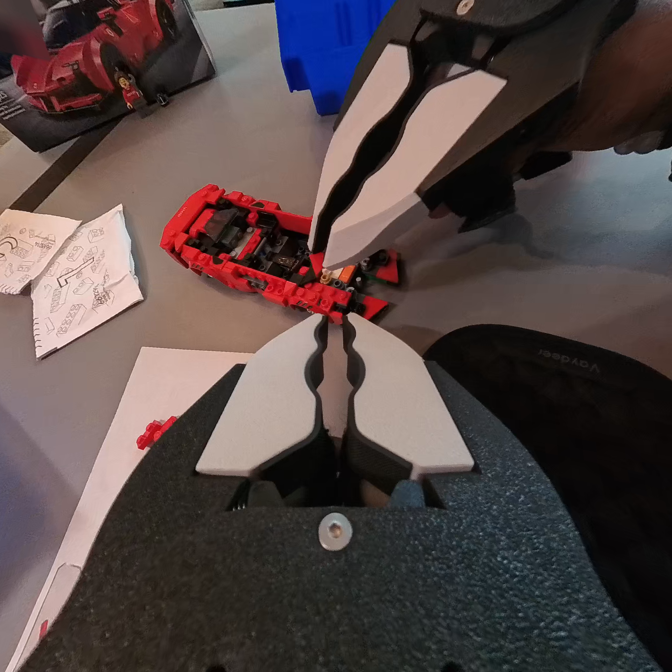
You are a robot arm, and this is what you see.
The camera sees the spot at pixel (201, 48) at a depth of 34.0cm.
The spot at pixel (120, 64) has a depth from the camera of 32.9cm.
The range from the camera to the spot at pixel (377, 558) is 4.6cm.
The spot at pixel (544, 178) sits 20.1cm from the camera.
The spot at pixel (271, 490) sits 5.9cm from the camera.
